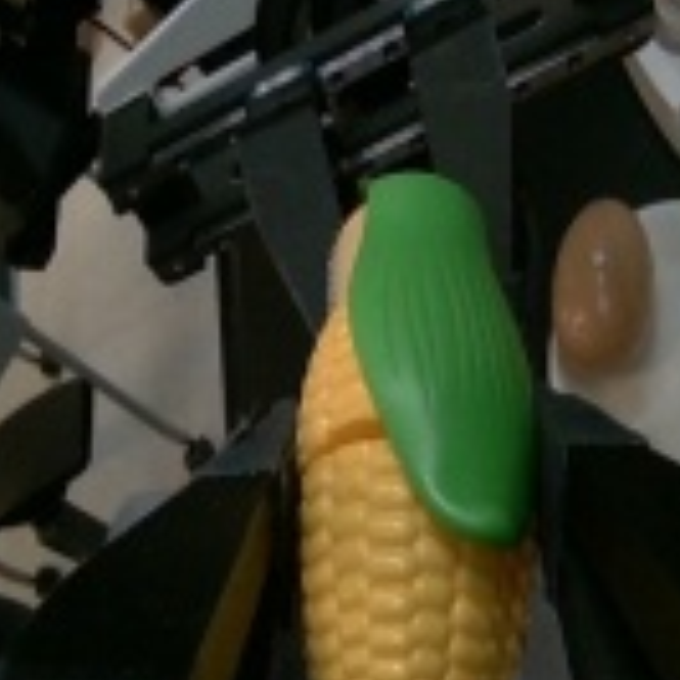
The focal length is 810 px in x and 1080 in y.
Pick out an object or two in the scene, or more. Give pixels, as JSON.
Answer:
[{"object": "corn", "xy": [380, 641]}, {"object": "husk", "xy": [457, 360]}]

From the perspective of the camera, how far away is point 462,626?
110 millimetres

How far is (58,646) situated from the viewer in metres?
0.080

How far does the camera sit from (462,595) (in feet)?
0.361

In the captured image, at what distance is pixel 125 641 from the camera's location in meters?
0.080
